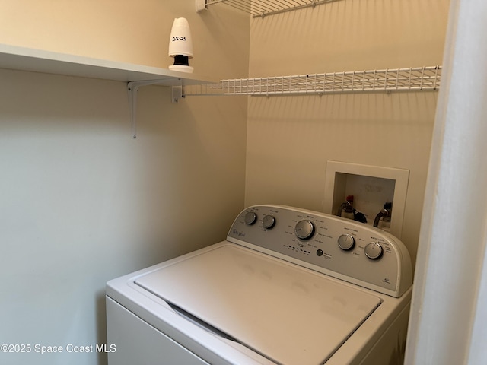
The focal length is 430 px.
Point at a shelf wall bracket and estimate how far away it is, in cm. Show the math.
Pixel: (134, 99)
Endpoints: (129, 109), (180, 85)
Size in pixels = √((180 − 129)² + (109 − 85)²) = 56 px
Real size ≈ 17.0 cm
Depth = focal length × real size ÷ size in pixels = 430 × 17.0 ÷ 56 = 130.5 cm
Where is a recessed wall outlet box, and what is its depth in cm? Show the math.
Pixel: (367, 191)
Endpoints: (325, 176), (405, 204)
Size in pixels = √((405 − 325)² + (204 − 176)²) = 85 px
Real size ≈ 28.2 cm
Depth = focal length × real size ÷ size in pixels = 430 × 28.2 ÷ 85 = 142.7 cm
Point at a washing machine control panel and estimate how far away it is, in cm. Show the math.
Pixel: (326, 245)
Endpoints: (235, 219), (412, 271)
Size in pixels = √((412 − 235)² + (271 − 219)²) = 184 px
Real size ≈ 55.7 cm
Depth = focal length × real size ÷ size in pixels = 430 × 55.7 ÷ 184 = 130.2 cm
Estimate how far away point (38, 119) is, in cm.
111.8
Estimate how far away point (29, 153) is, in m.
1.112
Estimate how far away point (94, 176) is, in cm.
124.1
